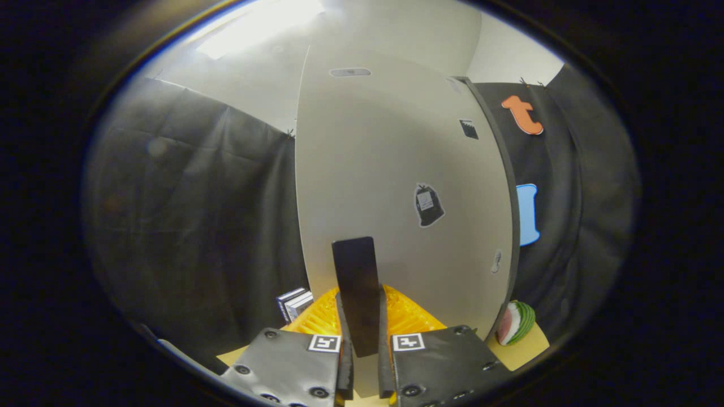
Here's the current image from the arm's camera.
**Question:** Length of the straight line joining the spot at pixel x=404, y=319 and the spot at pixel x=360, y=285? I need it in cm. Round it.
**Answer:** Approx. 5 cm

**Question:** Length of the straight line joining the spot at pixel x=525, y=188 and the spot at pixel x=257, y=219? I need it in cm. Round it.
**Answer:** Approx. 124 cm

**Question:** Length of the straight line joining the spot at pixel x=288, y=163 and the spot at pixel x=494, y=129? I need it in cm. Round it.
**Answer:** Approx. 115 cm

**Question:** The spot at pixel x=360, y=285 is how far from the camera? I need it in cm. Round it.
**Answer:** Approx. 13 cm

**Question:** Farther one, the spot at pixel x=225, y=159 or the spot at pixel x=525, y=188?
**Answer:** The spot at pixel x=225, y=159

